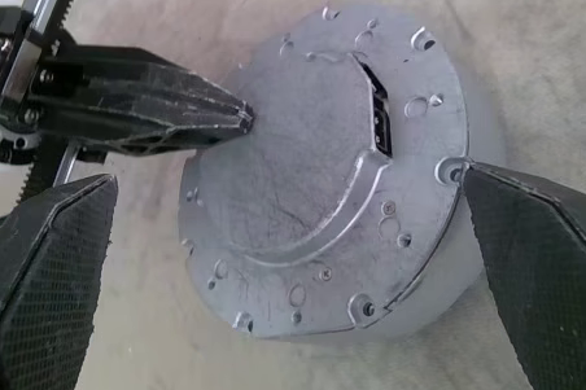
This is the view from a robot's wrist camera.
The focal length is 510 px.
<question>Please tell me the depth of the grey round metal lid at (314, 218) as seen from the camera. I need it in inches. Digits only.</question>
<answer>5</answer>
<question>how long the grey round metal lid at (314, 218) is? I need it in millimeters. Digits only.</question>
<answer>91</answer>
